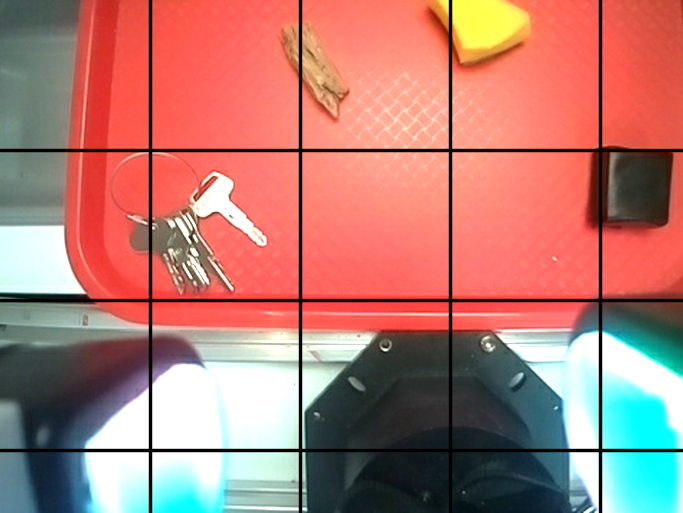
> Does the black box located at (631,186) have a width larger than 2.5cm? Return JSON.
{"result": true}
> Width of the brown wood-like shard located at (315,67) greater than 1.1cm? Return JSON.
{"result": true}
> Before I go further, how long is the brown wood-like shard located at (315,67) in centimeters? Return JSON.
{"result_cm": 6}
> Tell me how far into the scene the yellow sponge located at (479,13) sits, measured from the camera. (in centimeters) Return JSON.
{"result_cm": 27}
